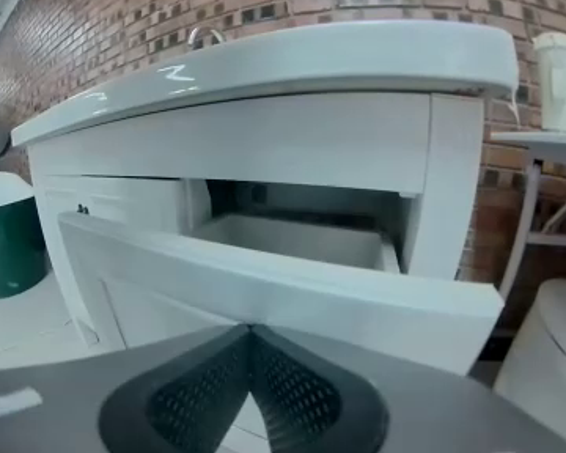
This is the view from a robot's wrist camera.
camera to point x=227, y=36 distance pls I'd estimate 64.8 centimeters.
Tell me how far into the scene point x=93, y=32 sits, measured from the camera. 77.6 centimeters from the camera.
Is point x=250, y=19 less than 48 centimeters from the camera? no
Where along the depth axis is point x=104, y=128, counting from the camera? Roughly 31.9 centimeters from the viewpoint.
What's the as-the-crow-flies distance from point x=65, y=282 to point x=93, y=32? Around 127.6 centimeters, point to point.
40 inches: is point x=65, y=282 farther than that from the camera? no
